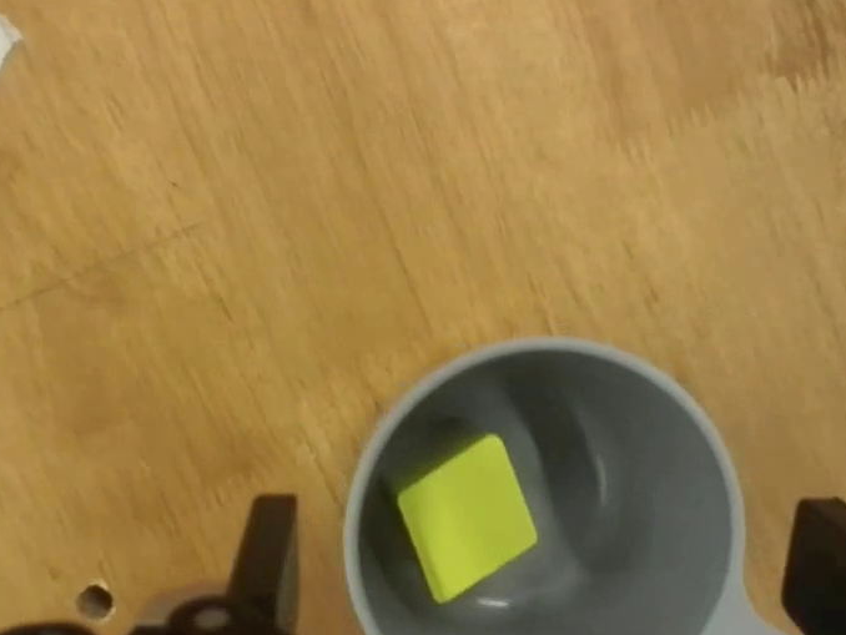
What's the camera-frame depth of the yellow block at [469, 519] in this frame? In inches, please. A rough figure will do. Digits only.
9

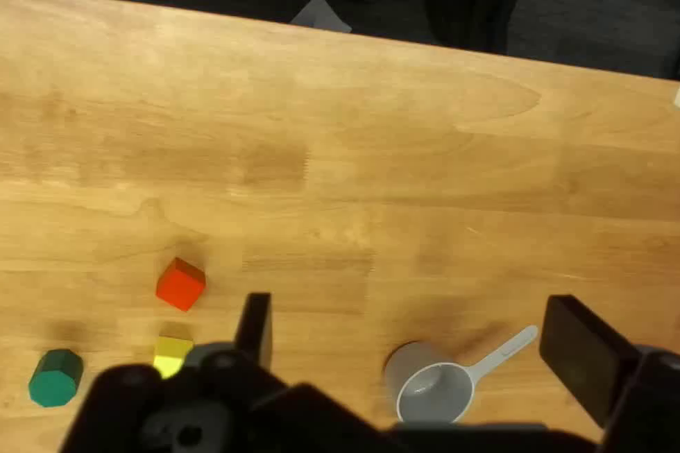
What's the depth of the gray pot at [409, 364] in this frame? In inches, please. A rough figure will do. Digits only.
21

